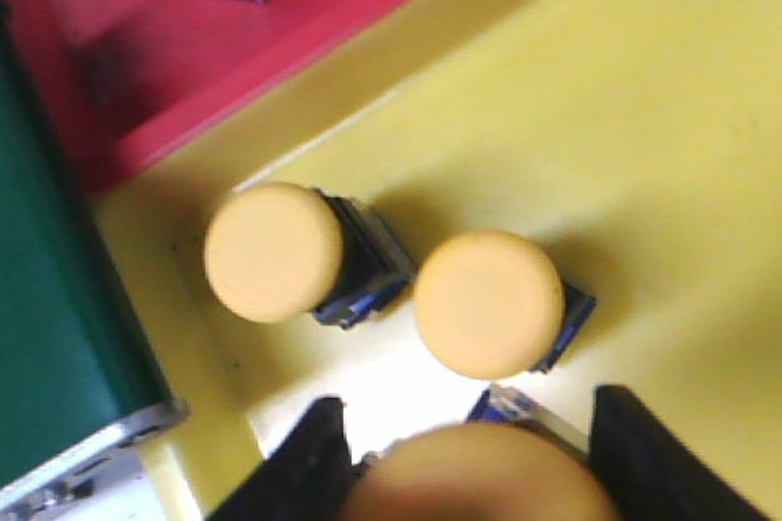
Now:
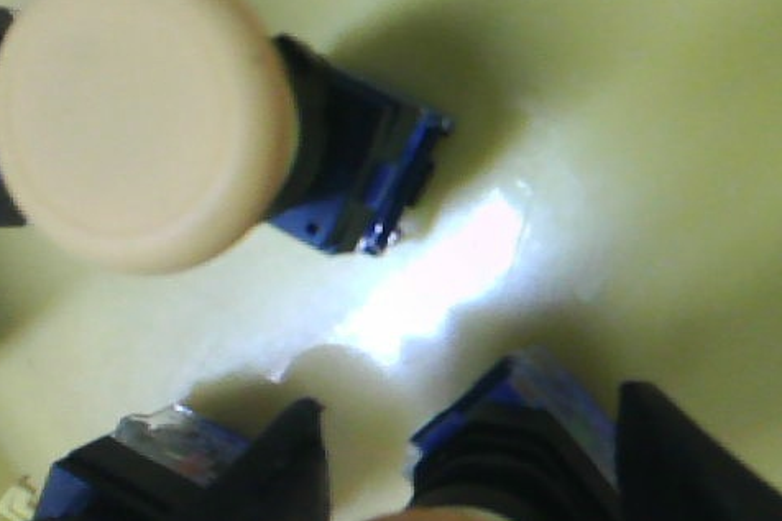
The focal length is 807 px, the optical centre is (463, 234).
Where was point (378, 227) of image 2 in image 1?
[554, 362]
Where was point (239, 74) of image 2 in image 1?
[542, 296]
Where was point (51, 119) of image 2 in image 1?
[448, 301]
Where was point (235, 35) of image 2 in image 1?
[542, 277]
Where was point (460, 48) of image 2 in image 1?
[606, 256]
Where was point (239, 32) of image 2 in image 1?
[543, 276]
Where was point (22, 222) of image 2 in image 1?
[341, 324]
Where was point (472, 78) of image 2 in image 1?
[611, 275]
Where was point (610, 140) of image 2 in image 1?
[692, 328]
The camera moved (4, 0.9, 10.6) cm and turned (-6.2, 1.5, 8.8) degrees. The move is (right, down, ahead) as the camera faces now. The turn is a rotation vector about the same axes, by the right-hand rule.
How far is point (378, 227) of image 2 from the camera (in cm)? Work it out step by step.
Same point in image 1: (554, 362)
Lens distortion: small
Corrected for the turn = (554, 362) rotated by (6.2, -1.5, -8.8) degrees = (544, 260)
Shift in x = 544 - 378 = 166 px
Pixels from centre = 544 - 463 = 81 px
Depth = (focal length * move right - pixels from centre * move ahead) / shift = (807 * 4 - 81 * 10.6) / 166 = (3228 - 858.6) / 166 = 2369.4 / 166 = 14.3 cm
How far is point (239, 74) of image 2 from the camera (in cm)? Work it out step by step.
Same point in image 1: (542, 296)
Lens distortion: small
Corrected for the turn = (542, 296) rotated by (6.2, -1.5, -8.8) degrees = (522, 198)
Shift in x = 522 - 239 = 283 px
Pixels from centre = 522 - 463 = 59 px
Depth = (focal length * move right - pixels from centre * move ahead) / shift = (807 * 4 - 59 * 10.6) / 283 = (3228 - 625.4) / 283 = 2602.6 / 283 = 9.2 cm
